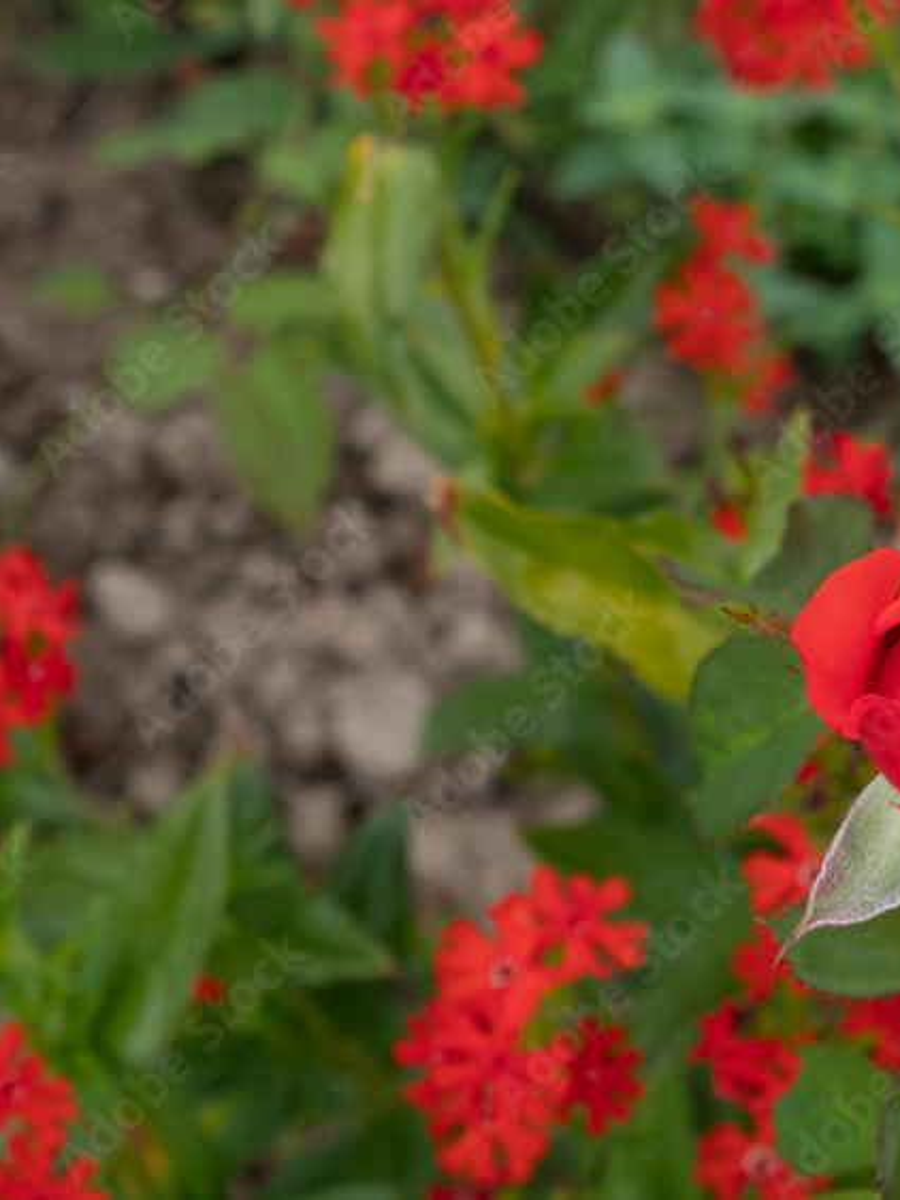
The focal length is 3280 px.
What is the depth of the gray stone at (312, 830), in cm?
126.0
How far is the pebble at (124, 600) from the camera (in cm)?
131.9
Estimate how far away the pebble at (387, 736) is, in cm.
128.7
